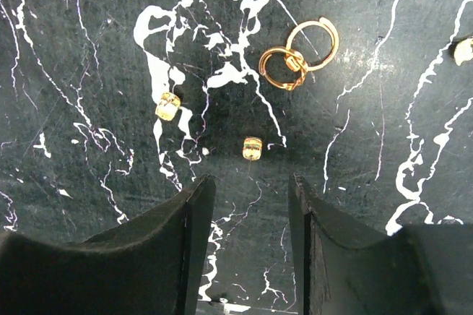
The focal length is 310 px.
Q1. How far ahead along the tool axis is the gold stud at (x=166, y=110) from the TCP? Reply in plain English.
A1. Around 3.1 centimeters to go.

Q2. Does the end effector have to travel left to line up with the gold stud at (x=166, y=110)? (Y/N)
A2. Y

